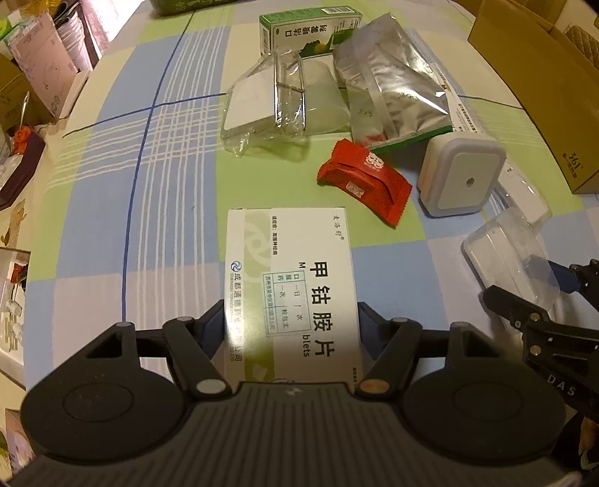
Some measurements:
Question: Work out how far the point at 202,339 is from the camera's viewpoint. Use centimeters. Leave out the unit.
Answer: 10.5

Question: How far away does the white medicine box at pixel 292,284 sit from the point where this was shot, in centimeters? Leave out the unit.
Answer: 14.3

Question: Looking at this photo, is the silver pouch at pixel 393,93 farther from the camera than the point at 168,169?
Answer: No.

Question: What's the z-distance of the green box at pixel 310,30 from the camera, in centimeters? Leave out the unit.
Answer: 23.8

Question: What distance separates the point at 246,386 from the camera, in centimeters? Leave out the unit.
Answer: 6.1

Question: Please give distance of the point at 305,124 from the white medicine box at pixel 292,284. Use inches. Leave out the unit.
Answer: 5.3

